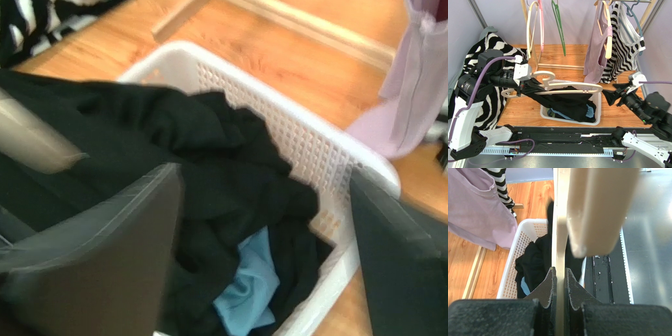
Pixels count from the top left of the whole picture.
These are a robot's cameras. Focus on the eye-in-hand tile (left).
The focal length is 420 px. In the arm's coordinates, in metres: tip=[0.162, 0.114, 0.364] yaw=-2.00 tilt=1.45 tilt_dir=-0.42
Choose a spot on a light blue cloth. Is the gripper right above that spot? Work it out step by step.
Light blue cloth: at (248, 286)
Going straight down, the gripper lands at: (292, 305)
Error right in the image ≈ -0.039 m
Error up in the image ≈ 0.012 m
Image right, in the arm's axes = (cos(yaw), sin(yaw)) = (cos(-2.00), sin(-2.00)) = (-0.416, -0.909)
Image up, in the arm's axes = (-sin(yaw), cos(yaw)) = (0.909, -0.416)
Move = error right × image right + error up × image up = -0.039 × (-0.416, -0.909) + 0.012 × (0.909, -0.416) = (0.027, 0.030) m
Target = tip + move = (0.162, 0.114) + (0.027, 0.030) = (0.189, 0.144) m
Length of the move = √(0.027² + 0.030²) = 0.040 m
Lined up (within 0.02 m)? 0.040 ≥ 0.02, so no
